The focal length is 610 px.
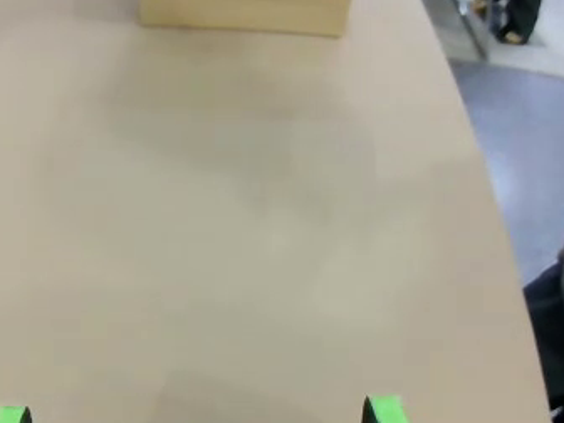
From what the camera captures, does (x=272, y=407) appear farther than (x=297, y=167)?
No

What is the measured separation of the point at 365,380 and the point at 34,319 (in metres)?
0.269

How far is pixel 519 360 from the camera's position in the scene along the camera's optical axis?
1.661 ft

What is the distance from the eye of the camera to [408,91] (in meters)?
0.685

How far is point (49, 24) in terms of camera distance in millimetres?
663

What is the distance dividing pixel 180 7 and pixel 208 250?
306 mm

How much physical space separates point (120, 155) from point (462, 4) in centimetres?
231.6

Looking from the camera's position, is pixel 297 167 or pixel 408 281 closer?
pixel 408 281

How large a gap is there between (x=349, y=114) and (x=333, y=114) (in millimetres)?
19

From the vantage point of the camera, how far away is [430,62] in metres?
0.724

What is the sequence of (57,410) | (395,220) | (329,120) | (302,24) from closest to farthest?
1. (57,410)
2. (395,220)
3. (329,120)
4. (302,24)

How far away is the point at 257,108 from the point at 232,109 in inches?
1.05

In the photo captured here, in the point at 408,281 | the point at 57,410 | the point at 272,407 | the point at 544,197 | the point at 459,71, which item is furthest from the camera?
the point at 459,71

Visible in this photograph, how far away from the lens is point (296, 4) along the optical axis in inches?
26.50

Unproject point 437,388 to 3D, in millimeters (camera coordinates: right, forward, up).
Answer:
(130, 479, -142)

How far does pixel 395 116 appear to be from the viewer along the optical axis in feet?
2.150

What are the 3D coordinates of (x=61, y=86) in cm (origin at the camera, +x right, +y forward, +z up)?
(-22.8, 60.6, 13.4)

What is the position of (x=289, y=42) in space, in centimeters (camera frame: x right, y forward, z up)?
(1.2, 70.0, 19.7)

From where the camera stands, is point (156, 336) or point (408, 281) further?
point (408, 281)

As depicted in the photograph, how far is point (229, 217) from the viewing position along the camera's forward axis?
542 millimetres

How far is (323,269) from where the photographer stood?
52.7 cm

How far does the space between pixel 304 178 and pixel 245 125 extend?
0.276 ft

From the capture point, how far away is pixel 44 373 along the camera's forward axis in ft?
1.410
